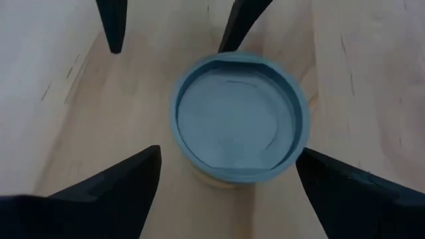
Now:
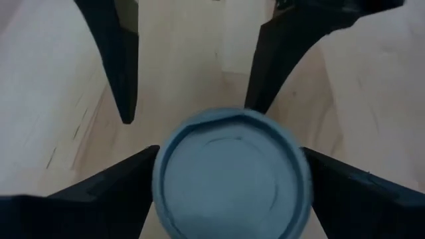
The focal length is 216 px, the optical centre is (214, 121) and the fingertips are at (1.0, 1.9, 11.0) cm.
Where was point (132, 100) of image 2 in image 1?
[121, 31]
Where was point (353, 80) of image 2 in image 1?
[338, 43]
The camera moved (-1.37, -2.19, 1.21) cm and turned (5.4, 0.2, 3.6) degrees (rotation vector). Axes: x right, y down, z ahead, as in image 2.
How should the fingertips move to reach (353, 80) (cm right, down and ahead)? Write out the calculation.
Same point in image 1: (338, 43)
Lens distortion: small
Without the rotation = (338, 43) rotated by (-5.4, -0.2, -3.6) degrees = (329, 58)
Shift in x = 329 - 353 = -24 px
Pixels from centre = 329 - 214 = 115 px
Depth = (focal length × move right - pixels from centre × move ahead) / shift = (216 × (-1.37) - 115 × 1.21) / (-24) = (-295.92 - 139.15) / (-24) = -435.07 / (-24) = 18.1 cm
Right of the camera ≈ 11.8 cm
Down from the camera ≈ -3.5 cm
Offset = (right, down, depth) - fingertips = (11.8, -3.5, 18.1) - (1.0, 1.9, 11.0) = (10.8, -5.4, 7.1) cm
Would closing now pinch that exact spot? no
